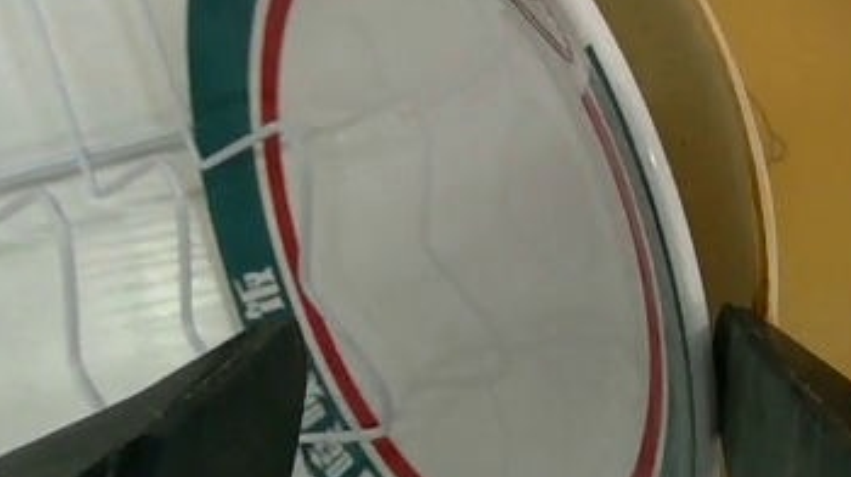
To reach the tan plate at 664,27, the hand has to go right.
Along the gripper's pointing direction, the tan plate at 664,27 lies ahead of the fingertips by 0.032 m.
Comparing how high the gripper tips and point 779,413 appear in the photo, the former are higher.
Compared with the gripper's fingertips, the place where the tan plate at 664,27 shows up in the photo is higher.
